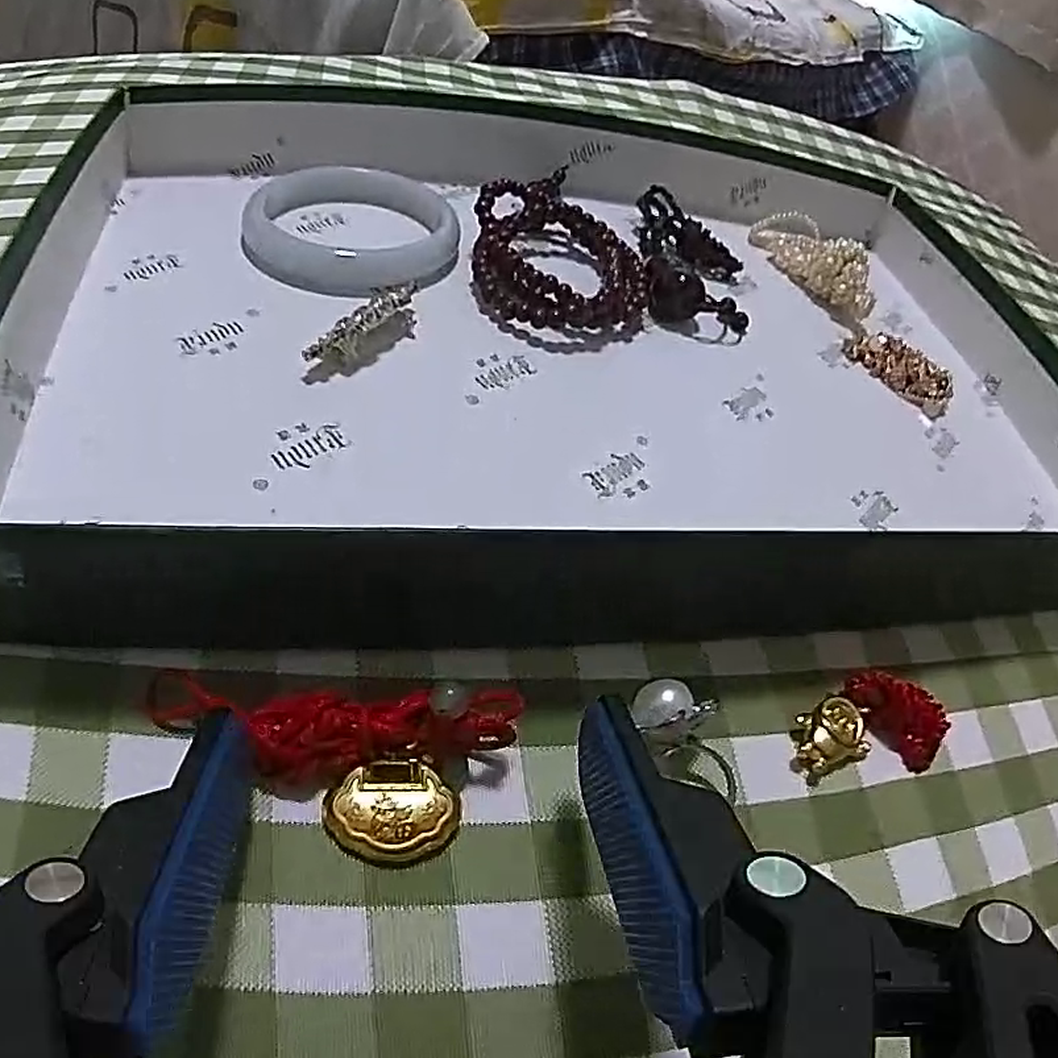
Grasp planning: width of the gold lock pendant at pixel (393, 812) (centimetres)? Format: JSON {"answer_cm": 2.2}
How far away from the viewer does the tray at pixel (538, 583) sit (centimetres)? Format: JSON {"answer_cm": 13.5}
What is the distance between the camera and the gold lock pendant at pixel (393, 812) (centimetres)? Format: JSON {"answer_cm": 12.3}
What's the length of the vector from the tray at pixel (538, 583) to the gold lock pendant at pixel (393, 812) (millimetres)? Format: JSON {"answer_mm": 45}
